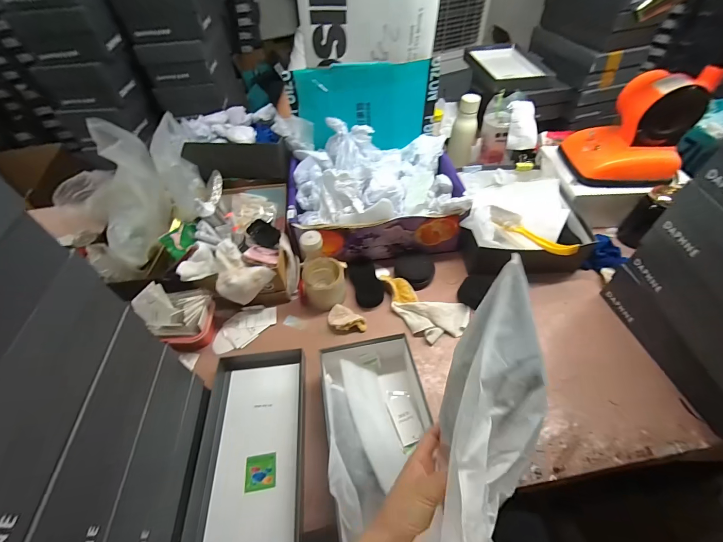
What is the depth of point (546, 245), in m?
0.66
